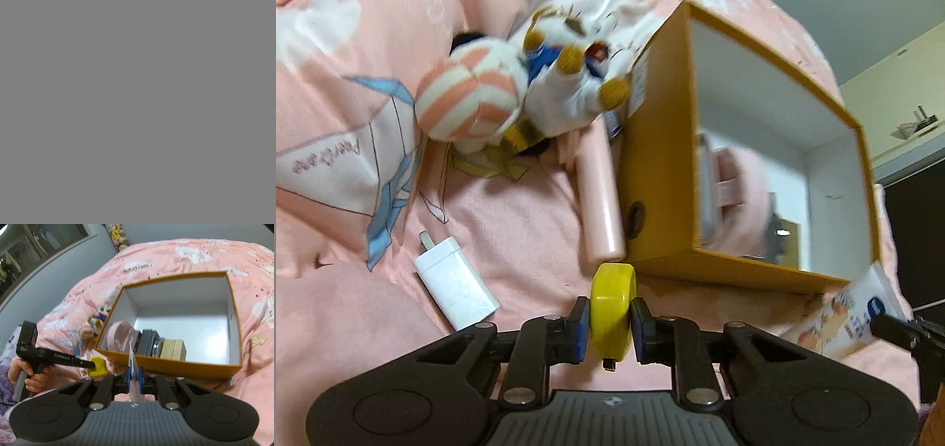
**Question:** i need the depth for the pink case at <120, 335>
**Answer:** 11.4 inches

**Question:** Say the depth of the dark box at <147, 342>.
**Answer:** 10.9 inches

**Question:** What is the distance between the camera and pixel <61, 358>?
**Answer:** 9.7 inches

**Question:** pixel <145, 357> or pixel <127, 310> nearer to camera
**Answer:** pixel <145, 357>

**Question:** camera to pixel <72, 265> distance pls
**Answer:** 56.0 inches

